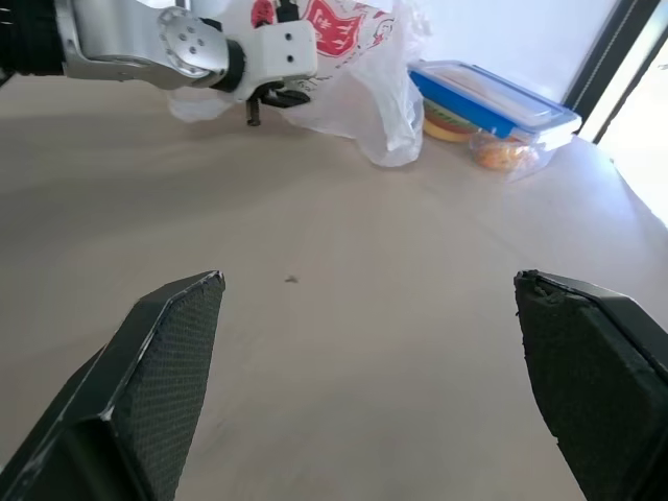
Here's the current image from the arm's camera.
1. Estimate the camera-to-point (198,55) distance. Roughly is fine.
0.32 m
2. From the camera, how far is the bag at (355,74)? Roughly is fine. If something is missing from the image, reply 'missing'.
0.44 m
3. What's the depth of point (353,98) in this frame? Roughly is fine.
0.46 m
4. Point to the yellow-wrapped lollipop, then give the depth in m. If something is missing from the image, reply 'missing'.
missing
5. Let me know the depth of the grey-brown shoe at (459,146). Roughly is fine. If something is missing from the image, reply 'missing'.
missing
